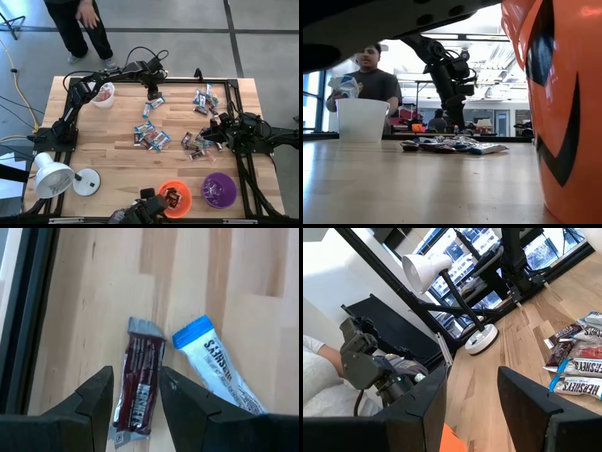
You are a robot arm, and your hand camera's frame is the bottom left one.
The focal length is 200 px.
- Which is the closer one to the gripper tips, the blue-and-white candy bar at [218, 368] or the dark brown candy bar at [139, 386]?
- the dark brown candy bar
